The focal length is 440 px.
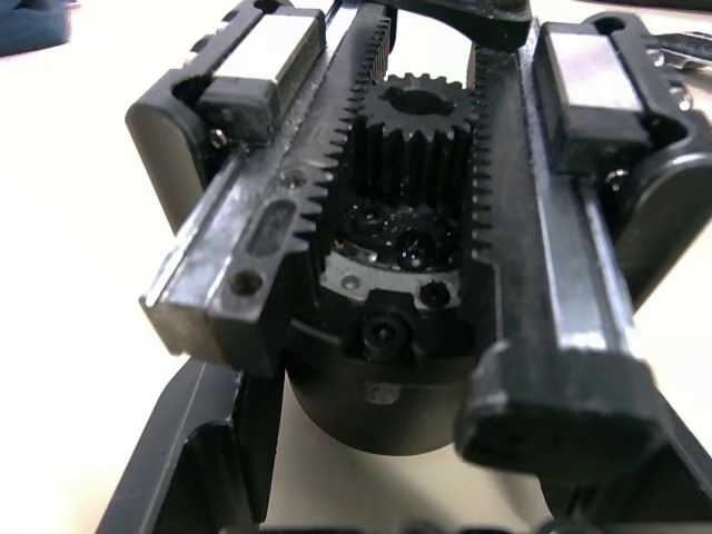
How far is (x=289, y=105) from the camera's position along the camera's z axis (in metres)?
0.062

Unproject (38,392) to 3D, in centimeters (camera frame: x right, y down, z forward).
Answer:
(-7.2, 2.9, 9.9)

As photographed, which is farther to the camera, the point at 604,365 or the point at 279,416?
the point at 279,416

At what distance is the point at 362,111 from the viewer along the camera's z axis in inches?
2.65

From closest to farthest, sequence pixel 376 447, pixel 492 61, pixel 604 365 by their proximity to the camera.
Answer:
pixel 604 365 < pixel 492 61 < pixel 376 447

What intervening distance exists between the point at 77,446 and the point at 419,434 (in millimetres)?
69

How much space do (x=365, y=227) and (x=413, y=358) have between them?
23 mm

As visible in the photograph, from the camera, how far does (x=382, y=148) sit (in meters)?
0.066

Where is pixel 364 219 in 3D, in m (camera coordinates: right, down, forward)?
(0.001, -0.007, 0.070)

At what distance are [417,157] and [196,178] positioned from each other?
0.107 ft

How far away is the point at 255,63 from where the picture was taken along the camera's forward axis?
0.060 meters

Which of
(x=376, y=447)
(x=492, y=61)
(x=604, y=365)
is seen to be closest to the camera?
(x=604, y=365)

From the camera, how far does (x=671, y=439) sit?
0.204ft

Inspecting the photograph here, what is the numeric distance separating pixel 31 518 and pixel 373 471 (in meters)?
0.063

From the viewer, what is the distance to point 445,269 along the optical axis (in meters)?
0.065

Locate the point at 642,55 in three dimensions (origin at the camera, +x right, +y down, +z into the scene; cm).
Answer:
(4.1, -3.0, 6.2)

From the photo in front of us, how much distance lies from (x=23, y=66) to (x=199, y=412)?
0.330m

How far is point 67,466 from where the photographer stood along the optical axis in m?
0.086

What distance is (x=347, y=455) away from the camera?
90 millimetres

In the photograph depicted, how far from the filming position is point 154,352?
0.106m

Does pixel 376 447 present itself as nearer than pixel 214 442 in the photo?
No

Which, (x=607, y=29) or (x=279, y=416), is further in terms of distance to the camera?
(x=279, y=416)

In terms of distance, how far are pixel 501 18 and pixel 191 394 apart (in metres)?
0.071
